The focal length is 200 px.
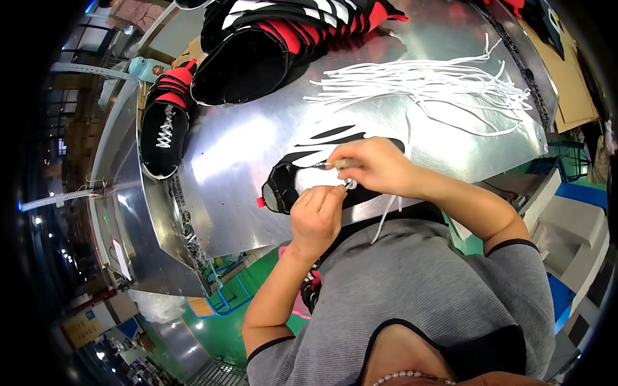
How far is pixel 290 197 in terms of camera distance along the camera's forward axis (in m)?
0.347

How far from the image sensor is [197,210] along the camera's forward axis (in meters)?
0.464

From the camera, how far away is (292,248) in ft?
1.025

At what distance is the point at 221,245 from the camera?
0.455 m

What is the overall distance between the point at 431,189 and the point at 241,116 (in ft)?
1.336

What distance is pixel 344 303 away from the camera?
0.667ft

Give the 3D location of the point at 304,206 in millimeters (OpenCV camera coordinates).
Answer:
(-26, 9, 281)

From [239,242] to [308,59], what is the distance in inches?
17.49

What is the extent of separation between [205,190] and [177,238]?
0.185m

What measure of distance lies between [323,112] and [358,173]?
0.537ft

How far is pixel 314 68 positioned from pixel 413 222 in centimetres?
39.5

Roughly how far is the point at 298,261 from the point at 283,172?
161mm

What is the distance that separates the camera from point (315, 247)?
288 millimetres

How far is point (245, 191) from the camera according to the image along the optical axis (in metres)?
0.419

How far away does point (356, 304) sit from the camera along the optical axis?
0.197 meters

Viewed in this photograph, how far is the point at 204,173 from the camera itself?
1.444 ft

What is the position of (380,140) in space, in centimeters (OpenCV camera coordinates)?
(7.2, -7.5, 23.1)

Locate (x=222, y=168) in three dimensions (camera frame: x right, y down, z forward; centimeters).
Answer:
(-23.7, -7.7, 42.1)
